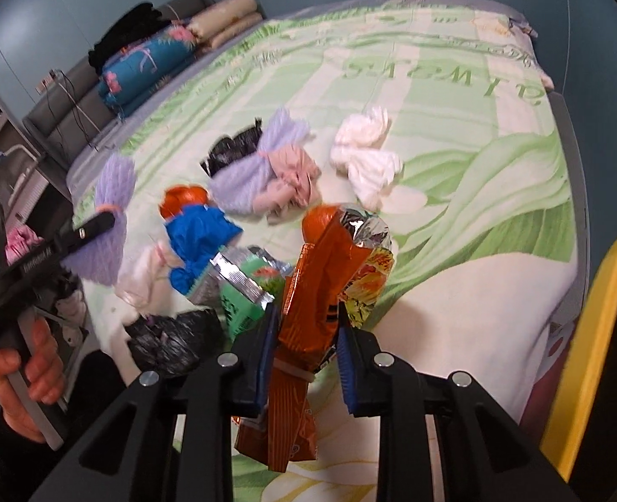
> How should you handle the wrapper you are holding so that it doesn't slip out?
Keep a steady grip around its pinched middle and move it smoothly.
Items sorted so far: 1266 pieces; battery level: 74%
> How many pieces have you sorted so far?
1266 pieces
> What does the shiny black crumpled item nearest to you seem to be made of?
It seems to be made of thin plastic film.
> The spot at pixel (175, 345) or the blue bag seen at (198, 230), farther from camera?
the blue bag seen at (198, 230)
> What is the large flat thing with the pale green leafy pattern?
It is a bed covered with a patterned sheet.
> Tell me the distance from the viewpoint to the orange snack wrapper seen at (323, 294). (in cm)
9.7 cm
